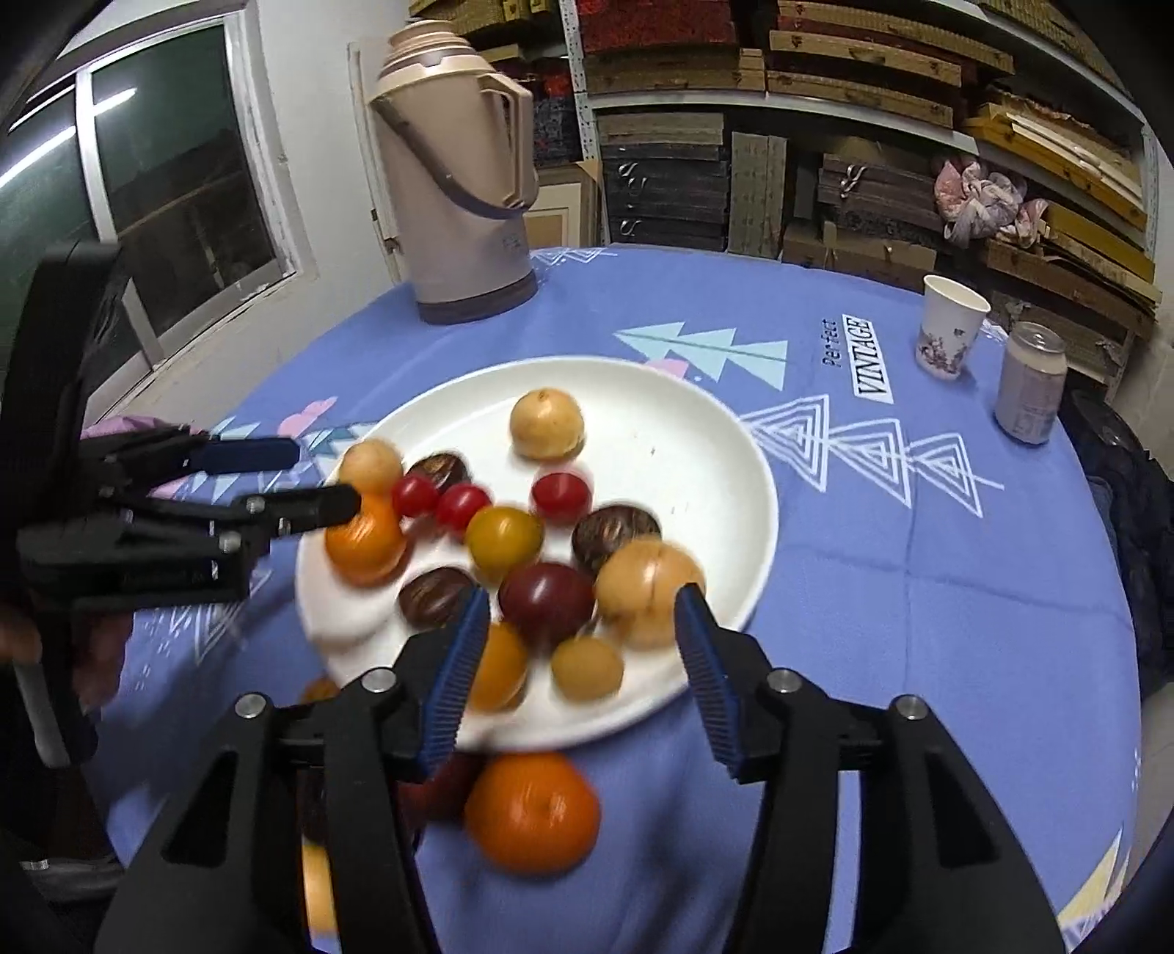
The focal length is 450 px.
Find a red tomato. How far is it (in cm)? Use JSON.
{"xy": [560, 494], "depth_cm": 22.5}
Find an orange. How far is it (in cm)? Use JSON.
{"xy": [532, 813], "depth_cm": 11.6}
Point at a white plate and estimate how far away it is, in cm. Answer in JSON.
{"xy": [666, 448], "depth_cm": 27.4}
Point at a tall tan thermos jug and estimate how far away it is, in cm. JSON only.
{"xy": [458, 153], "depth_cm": 36.5}
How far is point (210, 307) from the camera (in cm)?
95.1
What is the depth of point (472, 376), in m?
0.316
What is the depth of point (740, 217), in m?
1.120
